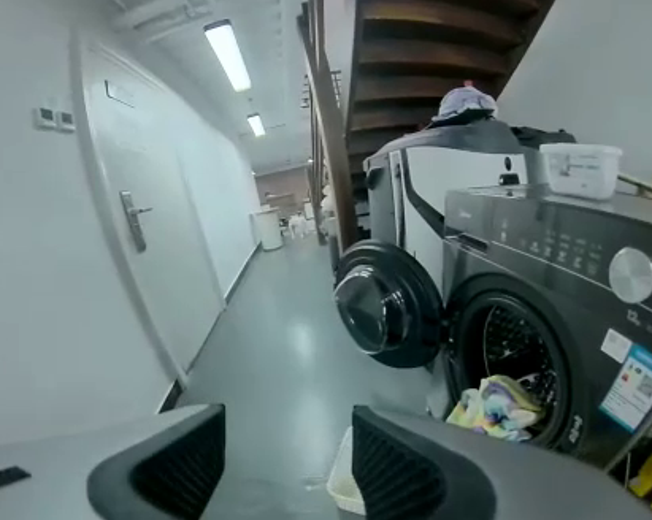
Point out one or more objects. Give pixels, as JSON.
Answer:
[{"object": "clothes", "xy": [502, 409]}, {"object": "machine", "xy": [571, 287]}]

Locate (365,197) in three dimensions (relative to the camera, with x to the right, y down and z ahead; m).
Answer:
(0.385, -0.602, 2.295)

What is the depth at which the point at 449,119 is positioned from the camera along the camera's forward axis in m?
0.854

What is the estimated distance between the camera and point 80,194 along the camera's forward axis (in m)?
0.663

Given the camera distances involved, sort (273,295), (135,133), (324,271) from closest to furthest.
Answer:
(135,133)
(273,295)
(324,271)

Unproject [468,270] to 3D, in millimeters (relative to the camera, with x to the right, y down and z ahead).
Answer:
(347, 18, 549)

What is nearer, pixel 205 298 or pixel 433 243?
pixel 433 243

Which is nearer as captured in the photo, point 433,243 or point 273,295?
point 433,243

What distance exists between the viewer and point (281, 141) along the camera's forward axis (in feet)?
14.280

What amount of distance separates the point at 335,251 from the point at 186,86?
246.2 cm

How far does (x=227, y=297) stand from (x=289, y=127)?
3565mm

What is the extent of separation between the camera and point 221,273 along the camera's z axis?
87.01 inches

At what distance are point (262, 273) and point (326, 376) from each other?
208.9 cm

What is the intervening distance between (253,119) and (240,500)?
443.3 centimetres

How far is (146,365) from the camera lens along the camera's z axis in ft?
2.815

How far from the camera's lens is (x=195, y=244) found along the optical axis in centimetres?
176.8

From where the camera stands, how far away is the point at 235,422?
86.8 cm

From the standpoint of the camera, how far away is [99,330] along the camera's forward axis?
641mm
